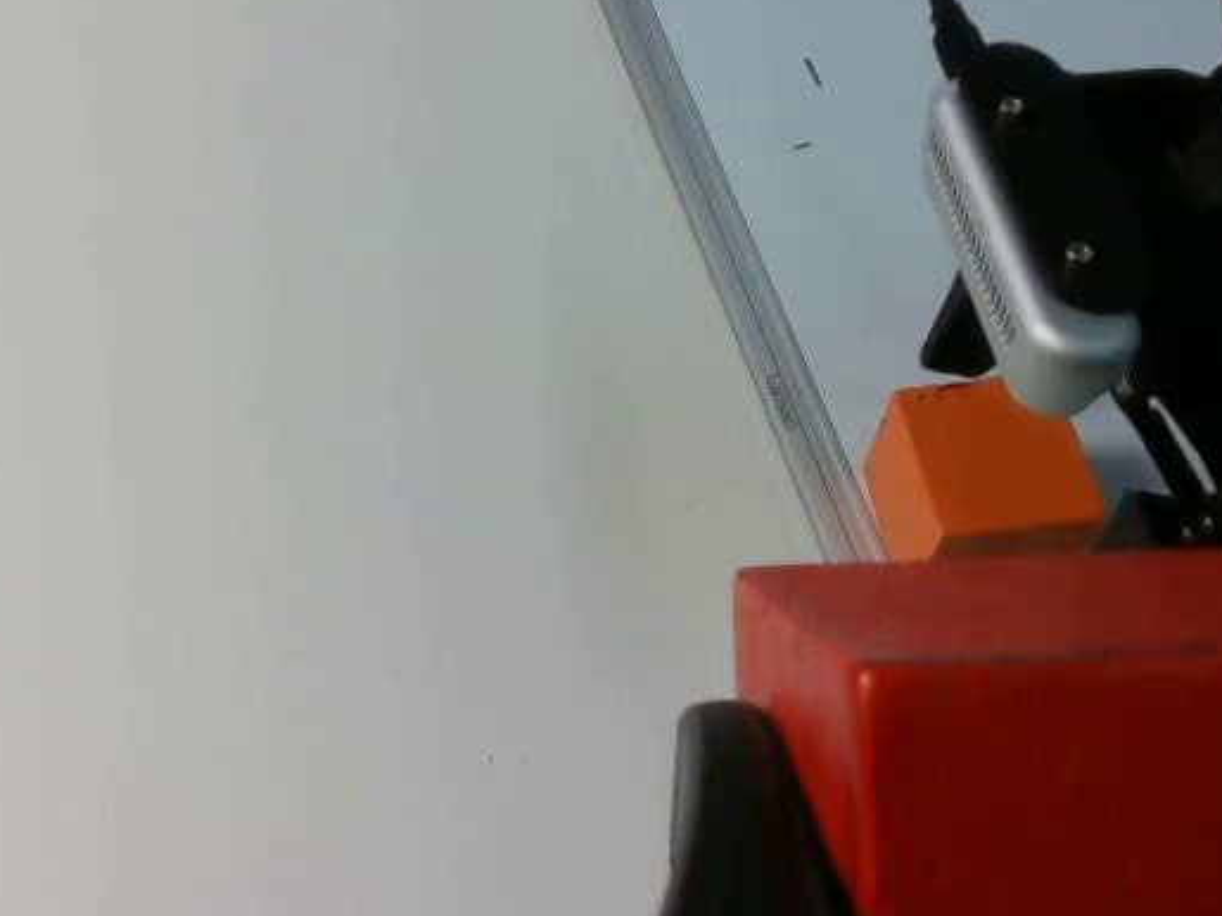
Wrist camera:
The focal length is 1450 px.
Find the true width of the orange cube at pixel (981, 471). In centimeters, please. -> Around 6.9 cm across.
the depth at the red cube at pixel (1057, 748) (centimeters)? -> 9.3 cm, roughly.
